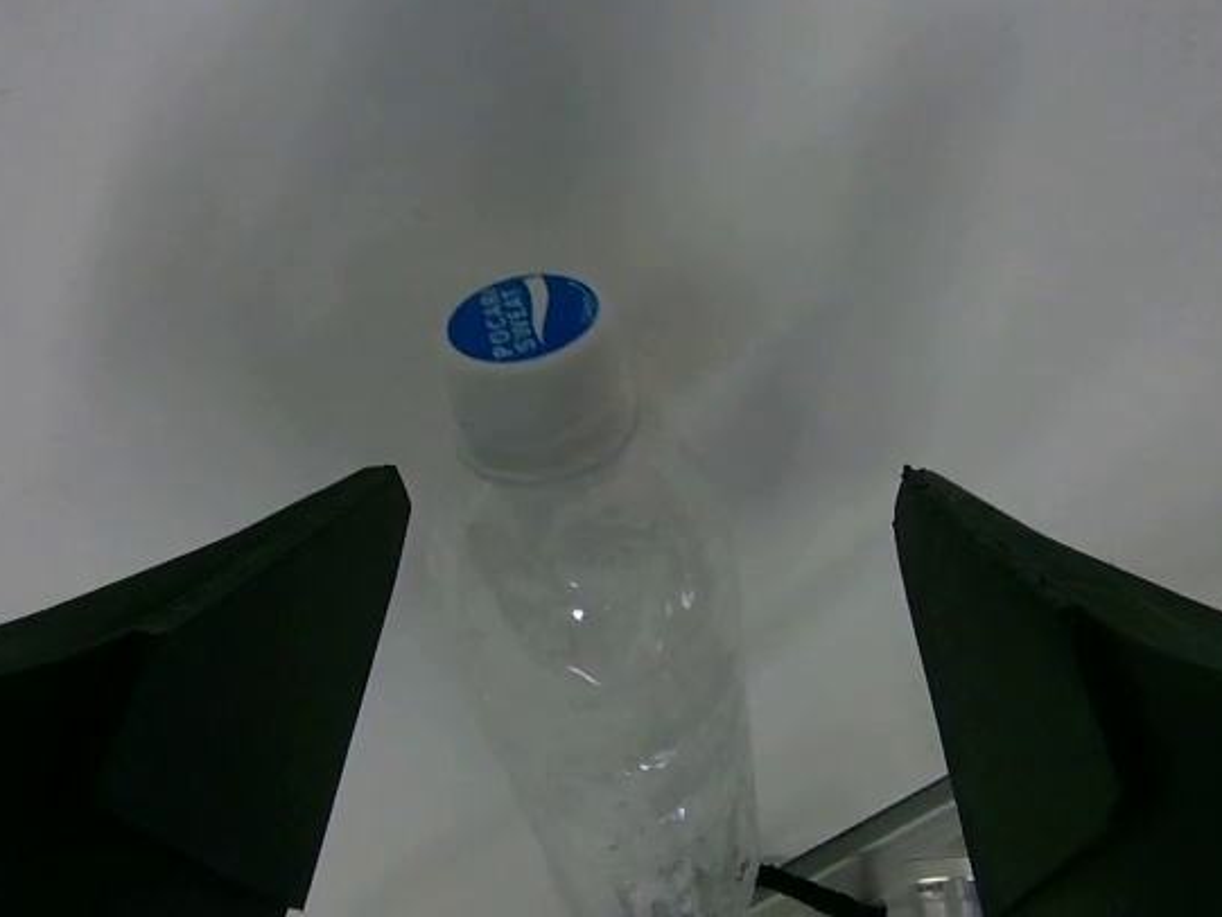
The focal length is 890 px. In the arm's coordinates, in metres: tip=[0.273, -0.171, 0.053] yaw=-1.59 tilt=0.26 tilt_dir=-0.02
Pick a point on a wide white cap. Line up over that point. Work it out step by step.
Wide white cap: at (540, 385)
Going straight down, the gripper lands at: (647, 339)
Error right in the picture ≈ -0.020 m
Error up in the picture ≈ 0.001 m
Picture right, in the arm's axes = (cos(yaw), sin(yaw)) = (cos(-1.59), sin(-1.59)) = (-0.019, -1.000)
Picture up, in the arm's axes = (-sin(yaw), cos(yaw)) = (1.000, -0.019)
Move = error right * picture right + error up * picture up = -0.020 * (-0.019, -1.000) + 0.001 * (1.000, -0.019) = (0.001, 0.020) m
Target = tip + move = (0.273, -0.171) + (0.001, 0.020) = (0.274, -0.151) m
Distance to move = sqrt(0.001^2 + 0.020^2) = 0.02002 m
Lined up already (within 0.02 m)? 0.02002 >= 0.02, so no
